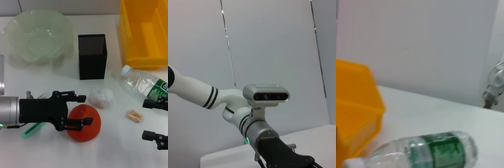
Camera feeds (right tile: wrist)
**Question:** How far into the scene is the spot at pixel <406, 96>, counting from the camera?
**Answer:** 0.74 metres

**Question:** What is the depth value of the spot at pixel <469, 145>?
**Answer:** 0.40 metres

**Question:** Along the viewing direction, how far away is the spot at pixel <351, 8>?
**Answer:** 0.79 metres

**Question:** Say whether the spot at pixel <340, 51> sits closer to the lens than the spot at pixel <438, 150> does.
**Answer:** no

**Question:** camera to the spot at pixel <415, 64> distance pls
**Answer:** 0.80 metres

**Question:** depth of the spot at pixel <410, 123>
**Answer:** 0.58 metres

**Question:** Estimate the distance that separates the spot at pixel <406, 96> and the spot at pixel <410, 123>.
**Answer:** 0.17 metres

